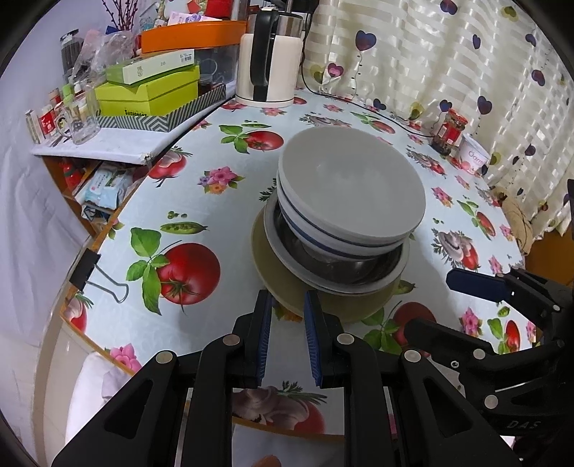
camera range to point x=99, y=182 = 52.8 centimetres
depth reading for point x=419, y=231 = 27.1 centimetres
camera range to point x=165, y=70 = 27.8 centimetres
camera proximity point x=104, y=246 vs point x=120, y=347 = point x=120, y=347
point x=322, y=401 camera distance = 14.6 centimetres
